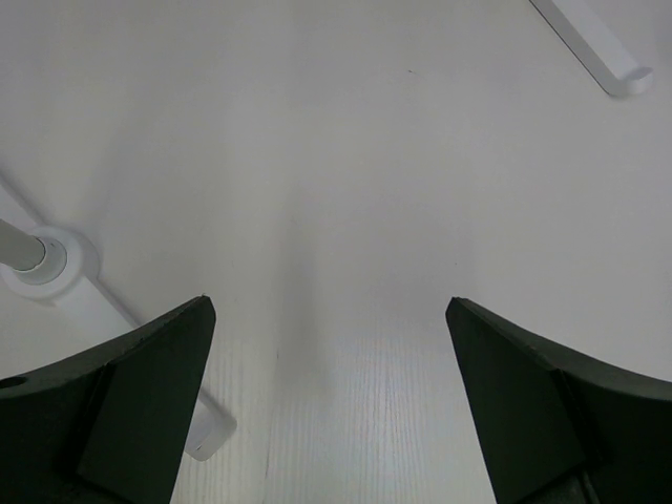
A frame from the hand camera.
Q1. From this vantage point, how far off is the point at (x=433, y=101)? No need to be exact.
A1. about 39 cm

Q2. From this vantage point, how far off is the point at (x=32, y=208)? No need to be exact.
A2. about 33 cm

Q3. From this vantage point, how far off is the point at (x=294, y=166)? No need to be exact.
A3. about 36 cm

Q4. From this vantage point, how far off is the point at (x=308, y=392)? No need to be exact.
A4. about 32 cm

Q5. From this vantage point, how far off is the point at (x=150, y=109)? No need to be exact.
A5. about 36 cm

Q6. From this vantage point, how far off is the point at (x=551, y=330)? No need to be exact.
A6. about 35 cm

